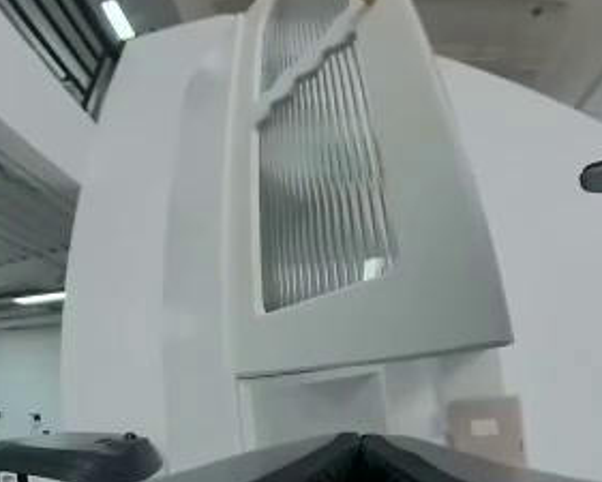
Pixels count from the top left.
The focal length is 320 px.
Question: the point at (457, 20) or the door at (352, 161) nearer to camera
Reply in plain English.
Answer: Of the point at (457, 20) and the door at (352, 161), the one in front from the camera's view is the door at (352, 161).

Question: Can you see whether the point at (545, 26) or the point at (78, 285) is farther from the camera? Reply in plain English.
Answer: Looking at the point at (545, 26) and the point at (78, 285), the one further back is the point at (545, 26).

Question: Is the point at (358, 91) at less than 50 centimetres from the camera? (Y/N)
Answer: Y

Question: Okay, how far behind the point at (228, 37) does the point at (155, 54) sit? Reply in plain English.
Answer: Behind the point at (228, 37), at a greater camera distance, sits the point at (155, 54), by 157.7 centimetres.

